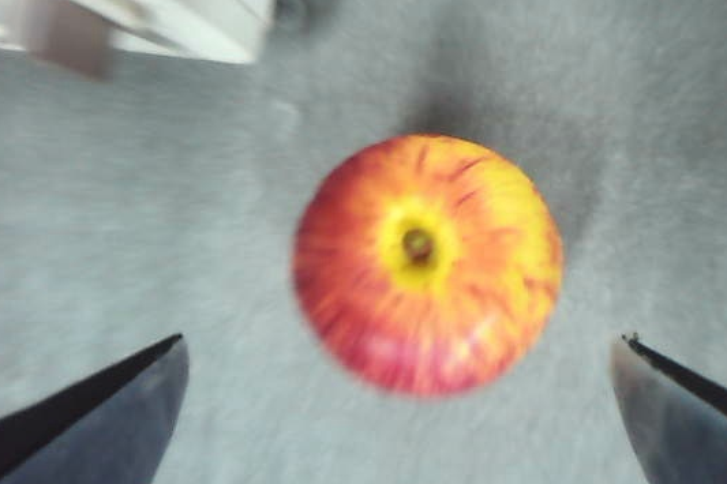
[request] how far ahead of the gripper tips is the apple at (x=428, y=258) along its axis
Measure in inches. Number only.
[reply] 1.1
